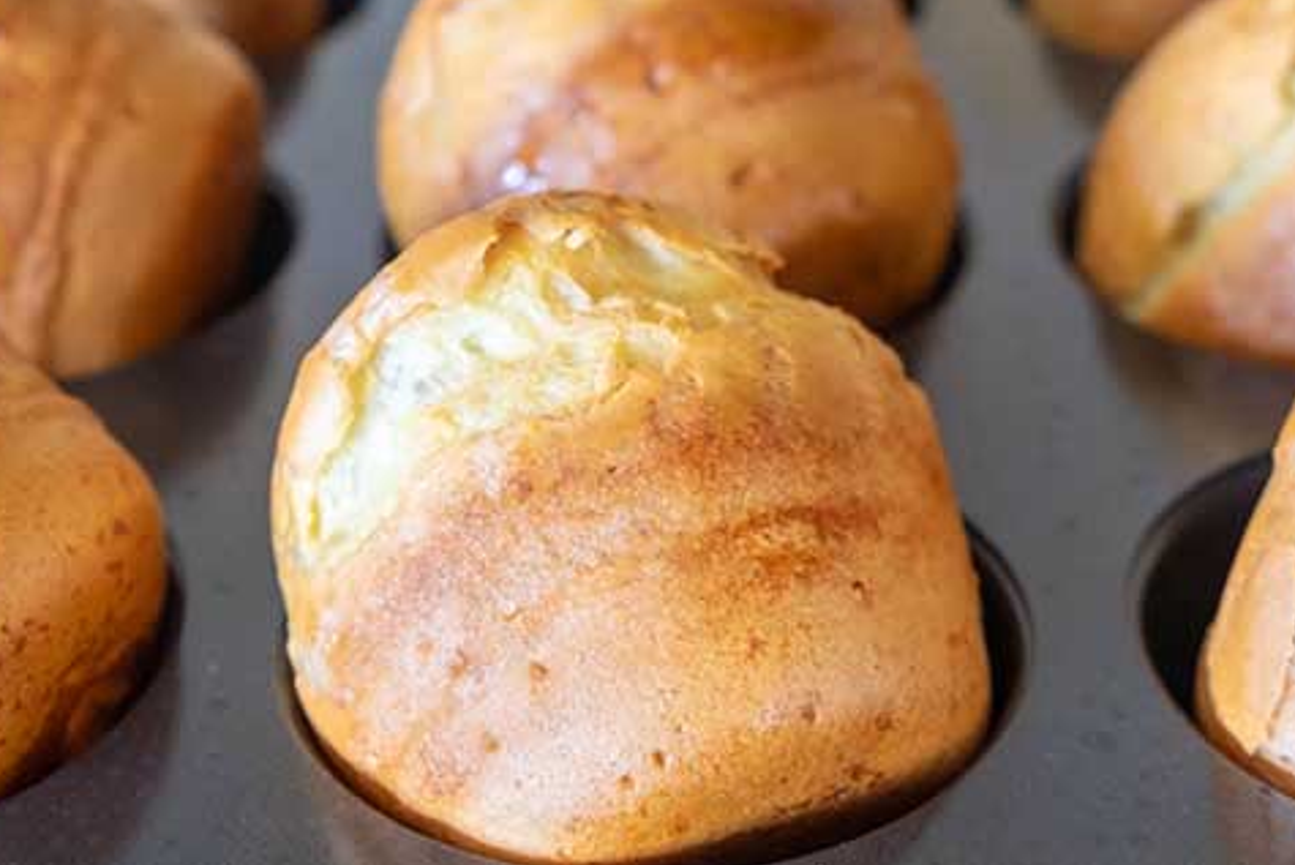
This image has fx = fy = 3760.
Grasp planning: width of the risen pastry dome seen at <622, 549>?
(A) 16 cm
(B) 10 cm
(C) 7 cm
(C)
